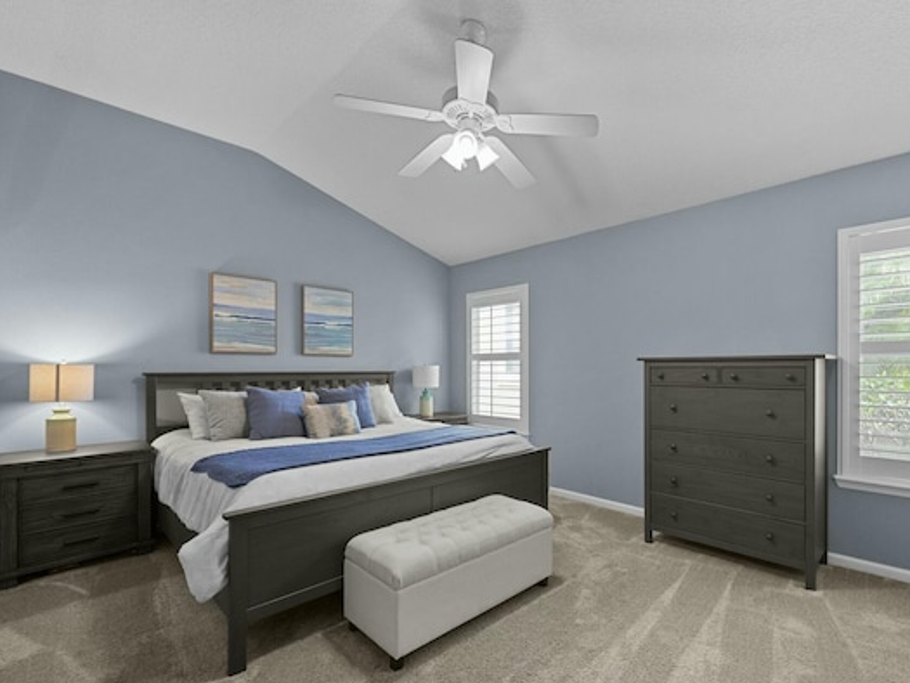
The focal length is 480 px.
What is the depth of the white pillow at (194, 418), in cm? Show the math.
Endpoints: (188, 392), (204, 439)
Real size ≈ 37.8 cm
Size in pixels = sqrt((204 - 188)^2 + (439 - 392)^2) = 50 px
Distance = focal length * real size / size in pixels = 480 * 37.8 / 50 = 362.9 cm
